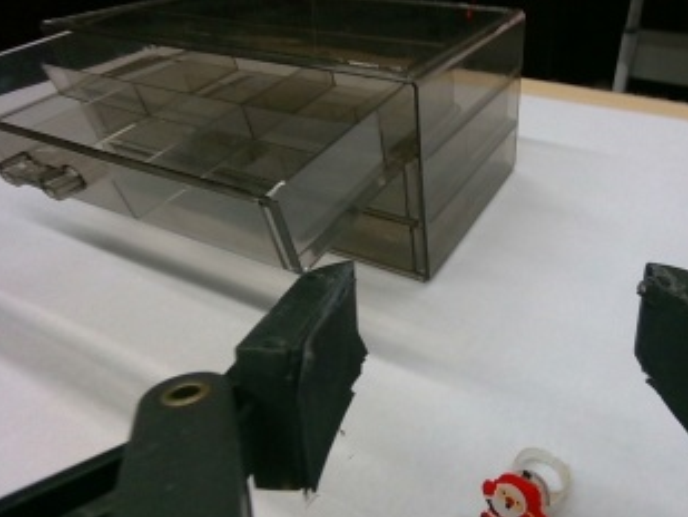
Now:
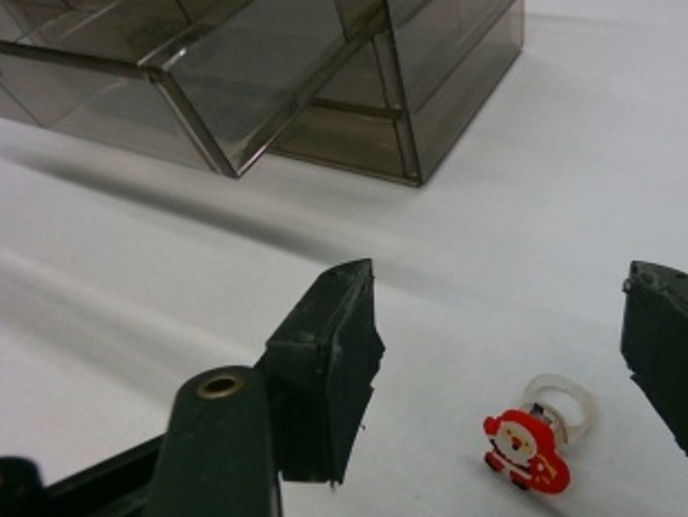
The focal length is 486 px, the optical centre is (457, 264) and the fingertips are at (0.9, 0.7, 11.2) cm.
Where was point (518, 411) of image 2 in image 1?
[512, 474]
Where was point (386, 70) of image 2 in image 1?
[411, 189]
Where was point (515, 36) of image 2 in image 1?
[508, 156]
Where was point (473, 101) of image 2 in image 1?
[472, 211]
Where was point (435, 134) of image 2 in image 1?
[442, 238]
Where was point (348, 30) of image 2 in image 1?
[387, 158]
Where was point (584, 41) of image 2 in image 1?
[565, 164]
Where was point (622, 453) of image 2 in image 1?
out of view
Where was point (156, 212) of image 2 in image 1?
[192, 285]
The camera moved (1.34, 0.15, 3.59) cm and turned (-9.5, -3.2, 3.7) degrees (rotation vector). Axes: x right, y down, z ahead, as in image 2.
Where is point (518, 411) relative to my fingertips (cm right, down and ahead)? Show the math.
Same point in image 1: (512, 474)
Lens distortion: small
Without the rotation = (512, 474) rotated by (9.5, 3.2, -3.7) degrees = (546, 381)
Parallax in y = 381 − 411 = -30 px
Pixels from centre = 381 − 264 = 117 px
Depth = (focal length × move down − pixels from centre × move ahead) ÷ parallax = (486 × 0.15 − 117 × 3.59) ÷ (-30) = (72.9 − 420.03) ÷ (-30) = -347.13 ÷ (-30) = 11.6 cm
Right of the camera = (x − centre x) × depth ÷ focal length = (518 − 457) × 11.6 ÷ 486 = 1.5 cm
Down from the camera = (y − centre y) × depth ÷ focal length = (411 − 264) × 11.6 ÷ 486 = 3.5 cm
Offset = (right, down, depth) − fingertips = (1.5, 3.5, 11.6) − (0.9, 0.7, 11.2) = (0.6, 2.8, 0.4) cm
Is that point where the fingertips would close? no
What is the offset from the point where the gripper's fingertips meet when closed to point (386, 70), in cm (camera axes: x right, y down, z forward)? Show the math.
Same point in image 1: (411, 189)
Lens distortion: small
Without the rotation = (411, 189) rotated by (9.5, 3.2, -3.7) degrees = (429, 106)
Parallax in x = 429 − 386 = 43 px
Pixels from centre = 429 − 457 = -28 px
Depth = (focal length × move right − pixels from centre × move ahead) ÷ parallax = (486 × 1.34 − (-28) × 3.59) ÷ 43 = (651.24 − (-100.52)) ÷ 43 = 751.76 ÷ 43 = 17.5 cm
Right of the camera = (x − centre x) × depth ÷ focal length = (386 − 457) × 17.5 ÷ 486 = -2.6 cm
Down from the camera = (y − centre y) × depth ÷ focal length = (70 − 264) × 17.5 ÷ 486 = -7.0 cm
Offset = (right, down, depth) − fingertips = (-2.6, -7.0, 17.5) − (0.9, 0.7, 11.2) = (-3.5, -7.7, 6.3) cm
Is that point where the fingertips would close? no
